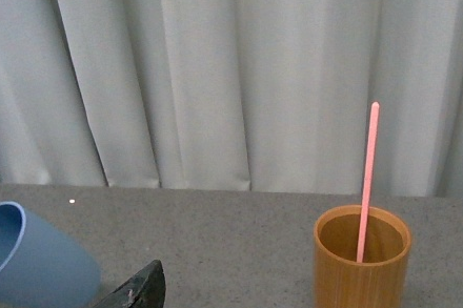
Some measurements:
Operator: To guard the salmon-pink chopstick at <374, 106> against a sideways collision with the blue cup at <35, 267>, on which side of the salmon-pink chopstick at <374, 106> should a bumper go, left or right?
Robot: left
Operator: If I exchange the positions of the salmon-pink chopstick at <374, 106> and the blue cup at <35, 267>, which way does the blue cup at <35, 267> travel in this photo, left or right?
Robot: right
